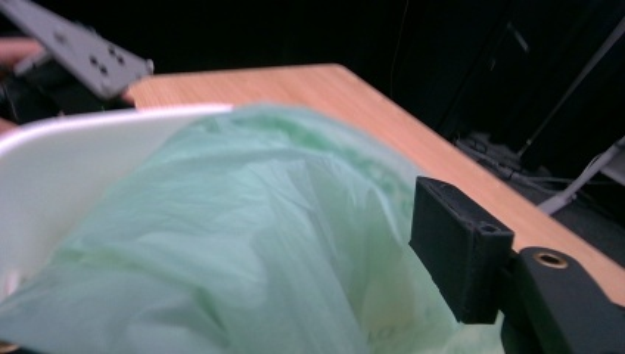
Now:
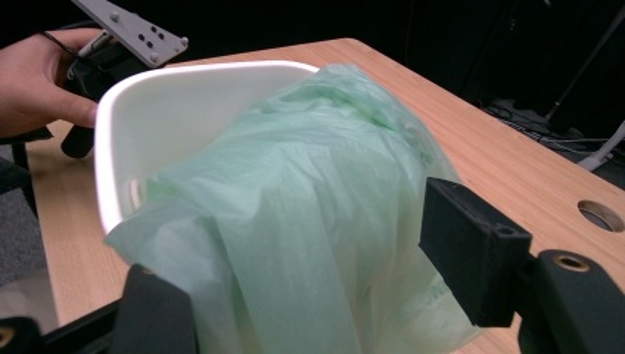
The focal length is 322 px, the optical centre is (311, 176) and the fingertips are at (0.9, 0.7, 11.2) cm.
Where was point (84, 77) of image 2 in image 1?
[18, 100]
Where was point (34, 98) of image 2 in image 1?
out of view
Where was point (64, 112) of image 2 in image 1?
out of view
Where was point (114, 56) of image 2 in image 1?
[60, 77]
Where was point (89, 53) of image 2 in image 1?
[27, 71]
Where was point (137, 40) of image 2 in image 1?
[88, 64]
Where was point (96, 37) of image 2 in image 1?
[39, 51]
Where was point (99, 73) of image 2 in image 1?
[38, 95]
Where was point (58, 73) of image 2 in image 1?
out of view
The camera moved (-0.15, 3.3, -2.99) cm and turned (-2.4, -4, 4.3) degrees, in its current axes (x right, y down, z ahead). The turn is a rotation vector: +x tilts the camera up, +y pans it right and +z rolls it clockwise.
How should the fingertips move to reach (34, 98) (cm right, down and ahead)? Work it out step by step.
Match in image 1: out of view, so can't triangulate
Estimated depth ≈ 23.2 cm
Right of the camera ≈ -20.2 cm
Down from the camera ≈ -5.7 cm
From the fingertips = (right, down, depth) - fingertips = (-20.2, -5.7, 23.2) - (0.9, 0.7, 11.2) = (-21.1, -6.4, 12.0) cm
Between the fingers? no
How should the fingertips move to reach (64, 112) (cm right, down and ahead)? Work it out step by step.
Match in image 1: out of view, so can't triangulate
Estimated depth ≈ 23.8 cm
Right of the camera ≈ -18.6 cm
Down from the camera ≈ -4.8 cm
From the fingertips = (right, down, depth) - fingertips = (-18.6, -4.8, 23.8) - (0.9, 0.7, 11.2) = (-19.5, -5.5, 12.6) cm
Between the fingers? no
